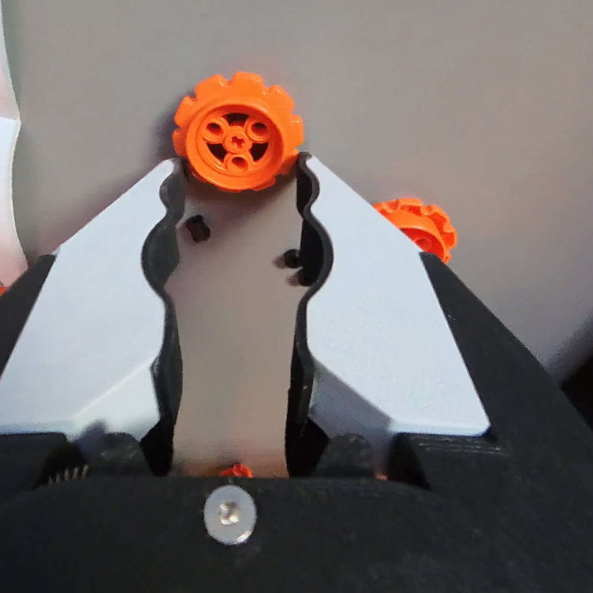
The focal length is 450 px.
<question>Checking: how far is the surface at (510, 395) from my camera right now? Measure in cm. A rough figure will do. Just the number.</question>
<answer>8</answer>
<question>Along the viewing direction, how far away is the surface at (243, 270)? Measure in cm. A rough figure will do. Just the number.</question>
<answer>19</answer>
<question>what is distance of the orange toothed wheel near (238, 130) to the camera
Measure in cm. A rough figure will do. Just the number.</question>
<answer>13</answer>
